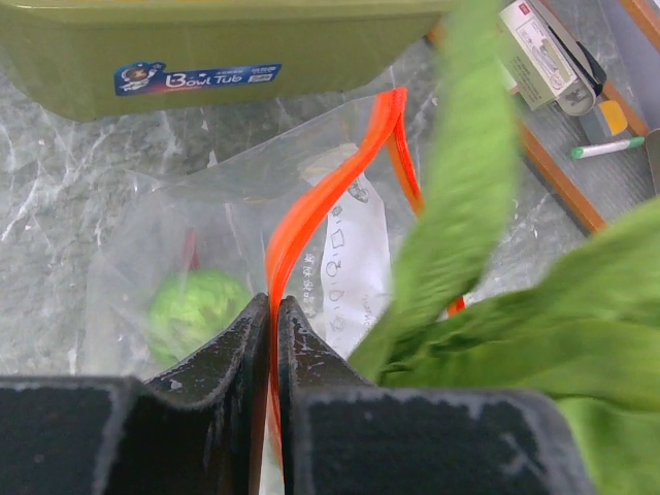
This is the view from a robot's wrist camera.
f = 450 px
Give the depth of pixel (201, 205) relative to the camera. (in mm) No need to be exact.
~376 mm

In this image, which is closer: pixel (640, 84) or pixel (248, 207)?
pixel (248, 207)

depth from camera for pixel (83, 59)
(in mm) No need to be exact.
~249 mm

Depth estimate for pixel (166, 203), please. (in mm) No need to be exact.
~366 mm

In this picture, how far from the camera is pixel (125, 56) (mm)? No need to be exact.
~258 mm

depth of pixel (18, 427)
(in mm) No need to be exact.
~30 mm

